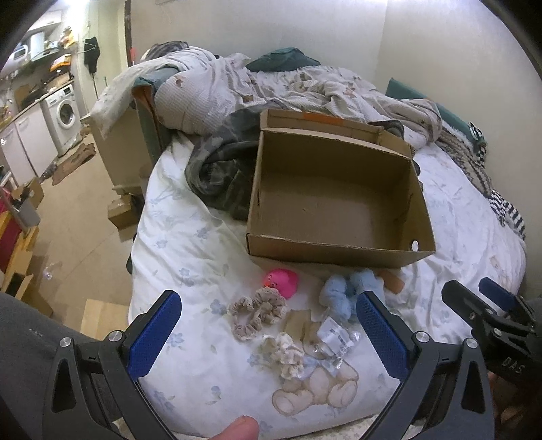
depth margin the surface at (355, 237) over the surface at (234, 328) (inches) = 4
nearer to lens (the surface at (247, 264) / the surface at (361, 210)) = surface at (247, 264)
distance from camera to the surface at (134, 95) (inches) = 15
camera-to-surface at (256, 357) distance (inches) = 9
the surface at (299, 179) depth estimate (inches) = 16
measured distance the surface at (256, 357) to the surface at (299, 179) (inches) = 12
